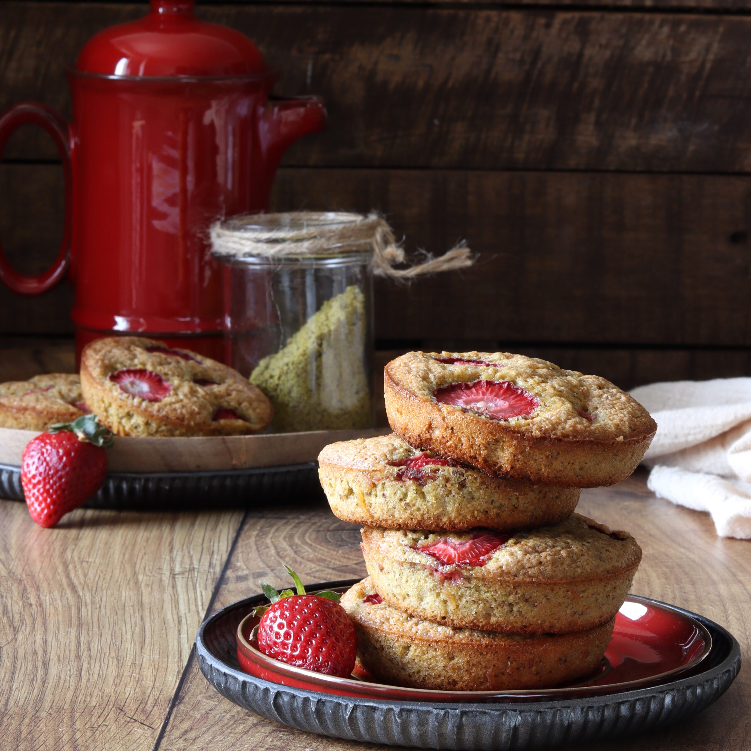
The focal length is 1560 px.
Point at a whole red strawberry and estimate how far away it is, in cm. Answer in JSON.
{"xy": [64, 468], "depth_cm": 64.8}
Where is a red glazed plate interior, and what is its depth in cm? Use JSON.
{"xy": [620, 671], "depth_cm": 48.7}
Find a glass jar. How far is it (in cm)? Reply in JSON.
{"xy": [304, 324], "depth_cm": 73.3}
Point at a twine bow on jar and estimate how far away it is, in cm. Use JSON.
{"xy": [327, 240], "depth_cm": 71.5}
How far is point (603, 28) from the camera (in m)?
0.907
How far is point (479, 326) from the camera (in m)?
0.969
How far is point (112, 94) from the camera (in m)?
0.781
